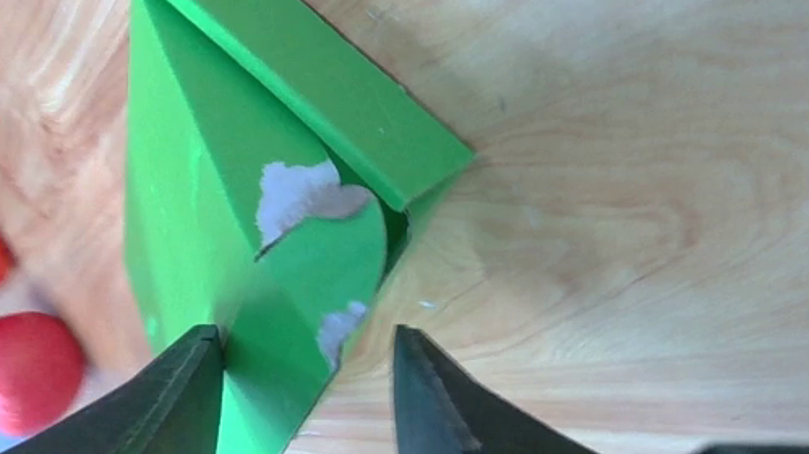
Taking the red apple as the fixed target, in which direction, right or left, must the green card travel within the frame? Return JSON.

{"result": "left"}

To get to the red apple, what vertical direction in the photo does the green card need to move in? Return JSON.

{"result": "down"}

To reach the green card, which is stationary, would the red apple move closer to the camera or farther from the camera? Return JSON.

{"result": "closer"}

